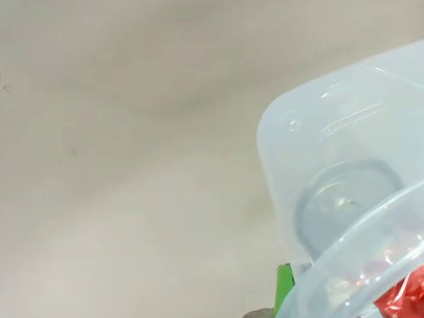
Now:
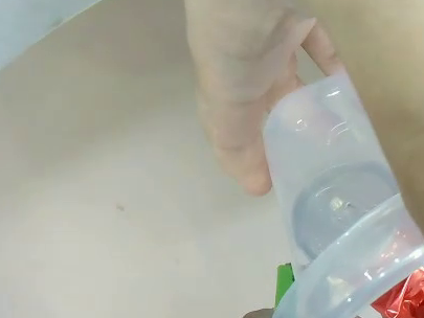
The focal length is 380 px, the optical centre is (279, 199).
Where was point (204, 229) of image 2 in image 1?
[101, 99]
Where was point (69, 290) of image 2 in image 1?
out of view
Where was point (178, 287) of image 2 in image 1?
[81, 191]
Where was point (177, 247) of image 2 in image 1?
[69, 128]
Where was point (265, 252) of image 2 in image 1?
[193, 136]
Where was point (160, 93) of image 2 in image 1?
out of view
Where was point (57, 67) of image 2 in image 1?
out of view
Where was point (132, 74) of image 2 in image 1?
out of view
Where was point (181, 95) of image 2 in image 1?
out of view
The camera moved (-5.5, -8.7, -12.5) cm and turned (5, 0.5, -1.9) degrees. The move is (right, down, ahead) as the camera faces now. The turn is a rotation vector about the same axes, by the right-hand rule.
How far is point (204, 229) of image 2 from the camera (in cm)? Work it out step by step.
Same point in image 1: (101, 99)
Lens distortion: too large to triangulate
Depth by eye ~ 38.2 cm
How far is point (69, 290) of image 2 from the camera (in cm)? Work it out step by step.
Same point in image 1: out of view, so can't triangulate
Depth by eye ~ 36.9 cm
